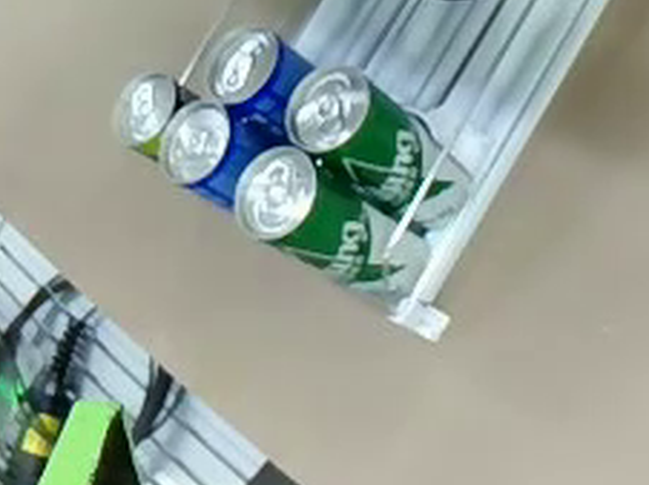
width across the green can seen at x=291, y=205 ... 4.6 cm
depth of the green can seen at x=291, y=205 ... 54.0 cm
